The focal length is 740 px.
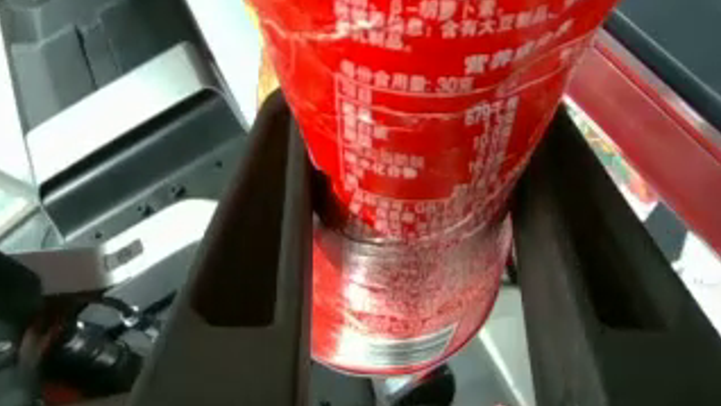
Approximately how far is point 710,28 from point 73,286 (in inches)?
14.27

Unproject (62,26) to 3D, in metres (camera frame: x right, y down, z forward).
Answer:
(-0.238, -0.140, 0.571)

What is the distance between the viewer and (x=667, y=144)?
0.267 meters

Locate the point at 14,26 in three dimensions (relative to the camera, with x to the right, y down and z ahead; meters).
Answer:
(-0.282, -0.144, 0.584)

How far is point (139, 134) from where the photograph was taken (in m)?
0.494

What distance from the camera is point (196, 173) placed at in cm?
50.8

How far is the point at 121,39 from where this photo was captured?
0.544 meters

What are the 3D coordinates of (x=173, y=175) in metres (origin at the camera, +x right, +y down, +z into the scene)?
(-0.129, -0.019, 0.508)

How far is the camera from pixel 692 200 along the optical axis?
0.266 m

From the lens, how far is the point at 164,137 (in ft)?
1.625

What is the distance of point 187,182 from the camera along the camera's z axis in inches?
19.93

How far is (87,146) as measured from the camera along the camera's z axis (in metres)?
0.494

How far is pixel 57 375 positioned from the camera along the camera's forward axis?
0.421 m
